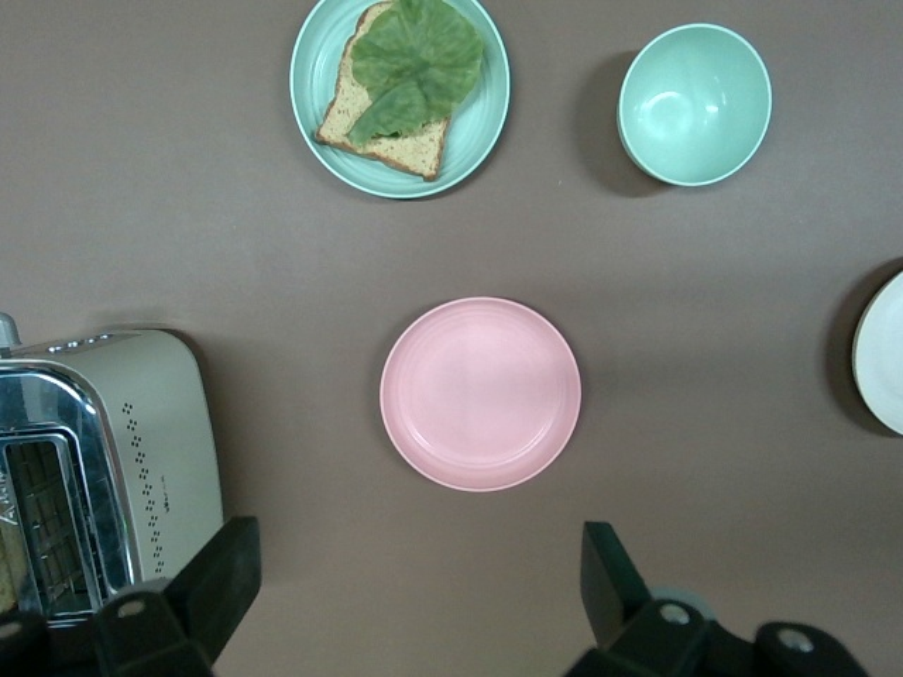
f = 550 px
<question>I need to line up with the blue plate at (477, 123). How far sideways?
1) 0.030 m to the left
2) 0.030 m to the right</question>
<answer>2) 0.030 m to the right</answer>
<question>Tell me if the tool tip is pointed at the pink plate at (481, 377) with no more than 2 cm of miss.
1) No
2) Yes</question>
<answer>1) No</answer>
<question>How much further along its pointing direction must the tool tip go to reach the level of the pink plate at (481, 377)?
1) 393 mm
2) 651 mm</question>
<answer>1) 393 mm</answer>
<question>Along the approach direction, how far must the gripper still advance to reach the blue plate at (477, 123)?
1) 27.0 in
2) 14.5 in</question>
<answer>2) 14.5 in</answer>
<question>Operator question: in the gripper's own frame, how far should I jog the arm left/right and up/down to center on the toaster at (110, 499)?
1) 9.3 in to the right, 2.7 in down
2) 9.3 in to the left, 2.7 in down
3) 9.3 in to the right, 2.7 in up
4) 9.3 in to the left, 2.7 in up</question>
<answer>2) 9.3 in to the left, 2.7 in down</answer>
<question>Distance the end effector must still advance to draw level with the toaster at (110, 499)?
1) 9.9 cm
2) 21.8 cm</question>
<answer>2) 21.8 cm</answer>
